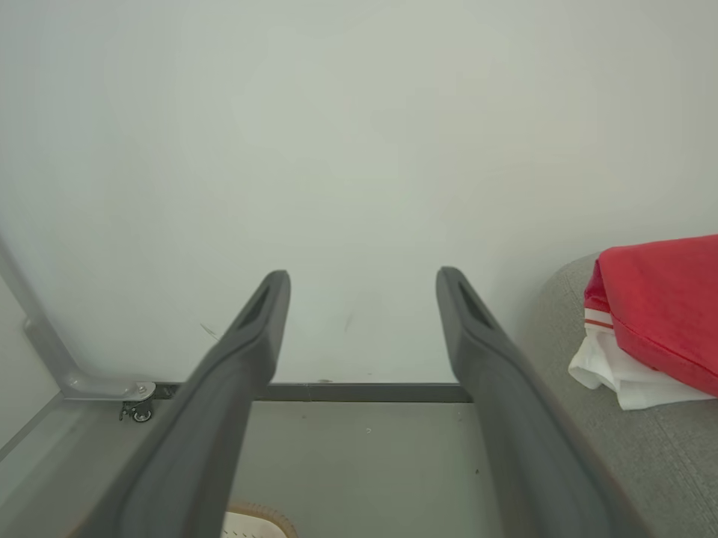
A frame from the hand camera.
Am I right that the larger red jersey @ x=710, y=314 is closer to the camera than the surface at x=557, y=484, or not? no
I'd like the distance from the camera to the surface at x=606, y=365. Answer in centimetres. approx. 27.9 cm
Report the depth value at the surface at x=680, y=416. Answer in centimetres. approx. 24.6 cm
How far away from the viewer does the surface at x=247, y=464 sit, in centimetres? approx. 62.6 cm
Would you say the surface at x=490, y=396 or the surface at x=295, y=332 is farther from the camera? the surface at x=295, y=332
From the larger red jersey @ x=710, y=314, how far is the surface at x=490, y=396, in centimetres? approx. 23.5 cm
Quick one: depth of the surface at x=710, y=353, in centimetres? approx. 21.7 cm
